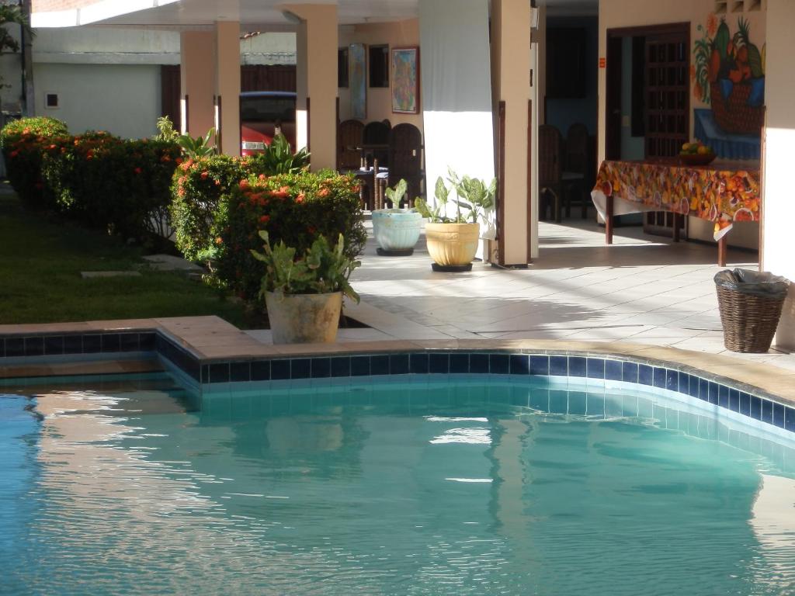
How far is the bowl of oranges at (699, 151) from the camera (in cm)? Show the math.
Opposite edges: (678, 156), (715, 156)
Physical size ≈ 36.1 cm
Size in the image = 715 - 678 = 37 px
Focal length ≈ 1270 px
Depth = focal length · physical size / size in the image = 1270 · 36.1 / 37 = 1239.1 cm
